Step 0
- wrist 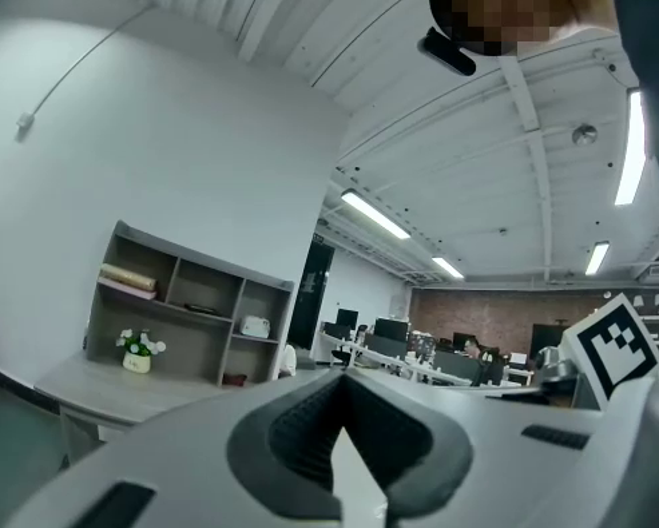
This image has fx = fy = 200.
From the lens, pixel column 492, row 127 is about 120.8 cm away.
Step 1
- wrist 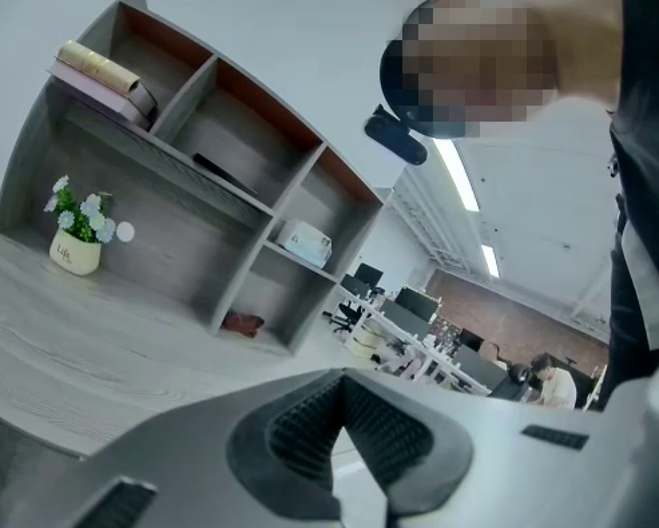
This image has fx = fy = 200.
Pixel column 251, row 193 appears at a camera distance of 41.7 cm.
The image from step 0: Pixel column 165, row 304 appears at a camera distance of 68.6 cm.
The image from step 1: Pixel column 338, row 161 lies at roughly 48.7 cm from the camera.
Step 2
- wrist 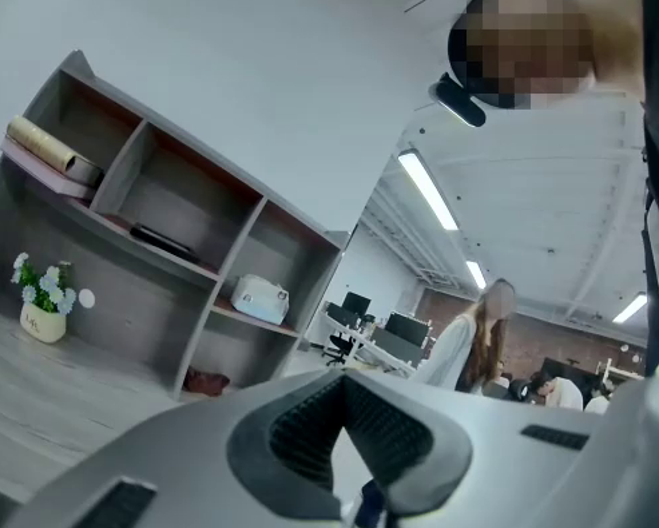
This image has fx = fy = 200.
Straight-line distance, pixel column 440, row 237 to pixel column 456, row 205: 96.0 cm.
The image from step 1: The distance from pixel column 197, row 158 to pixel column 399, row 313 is 268.6 cm.
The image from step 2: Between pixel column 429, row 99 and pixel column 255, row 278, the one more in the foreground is pixel column 255, row 278.
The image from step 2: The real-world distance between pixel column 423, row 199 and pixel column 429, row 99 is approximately 143.5 cm.
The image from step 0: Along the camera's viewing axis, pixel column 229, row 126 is 97.7 cm out.
